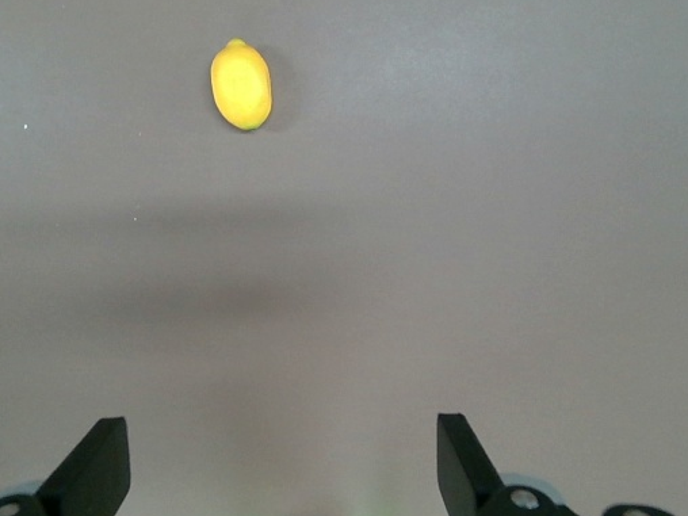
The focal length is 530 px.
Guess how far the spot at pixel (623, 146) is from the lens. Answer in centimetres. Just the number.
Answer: 59.1
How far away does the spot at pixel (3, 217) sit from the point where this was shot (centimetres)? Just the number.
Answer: 59.8
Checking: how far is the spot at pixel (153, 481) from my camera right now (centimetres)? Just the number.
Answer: 69.3
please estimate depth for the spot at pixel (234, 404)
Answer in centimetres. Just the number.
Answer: 66.5
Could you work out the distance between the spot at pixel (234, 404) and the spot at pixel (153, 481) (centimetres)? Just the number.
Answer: 16.2
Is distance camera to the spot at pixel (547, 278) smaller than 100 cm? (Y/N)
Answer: Y
